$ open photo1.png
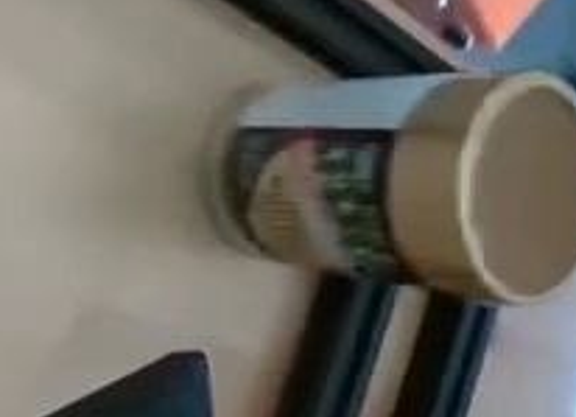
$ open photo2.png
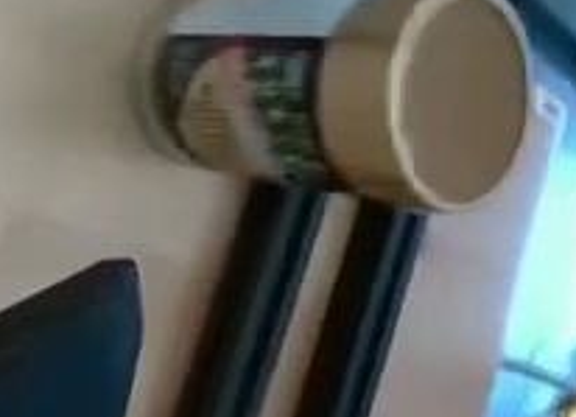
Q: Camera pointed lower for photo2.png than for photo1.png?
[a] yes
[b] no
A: [a] yes
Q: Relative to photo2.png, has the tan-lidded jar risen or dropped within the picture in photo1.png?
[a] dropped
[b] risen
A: [a] dropped
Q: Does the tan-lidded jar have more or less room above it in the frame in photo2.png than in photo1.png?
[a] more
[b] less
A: [b] less
